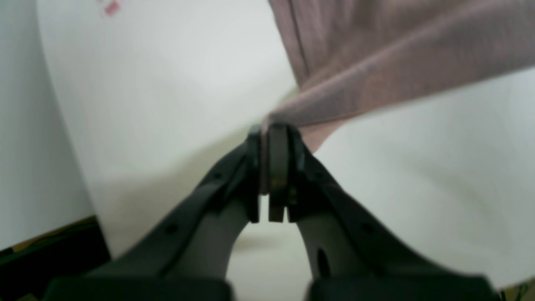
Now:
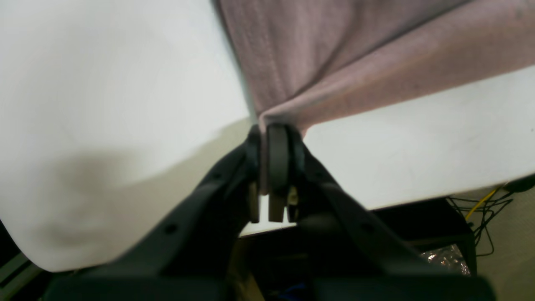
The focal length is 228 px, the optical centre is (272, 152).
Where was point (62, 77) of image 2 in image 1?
hidden
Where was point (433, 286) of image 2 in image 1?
on the gripper
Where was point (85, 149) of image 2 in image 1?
hidden
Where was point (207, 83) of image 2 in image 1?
hidden
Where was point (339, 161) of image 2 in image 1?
hidden
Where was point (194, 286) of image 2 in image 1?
on the gripper
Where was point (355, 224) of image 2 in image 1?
on the gripper
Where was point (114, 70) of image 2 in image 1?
hidden
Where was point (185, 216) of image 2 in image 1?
on the gripper
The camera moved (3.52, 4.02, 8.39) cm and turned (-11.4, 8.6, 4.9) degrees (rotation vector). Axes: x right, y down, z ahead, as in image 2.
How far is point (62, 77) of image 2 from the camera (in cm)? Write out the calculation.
Same point in image 1: hidden, so can't triangulate
Depth ≈ 14.6 cm
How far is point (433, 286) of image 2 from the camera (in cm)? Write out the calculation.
Same point in image 1: it moves with the camera, so can't triangulate
Depth ≈ 3.9 cm
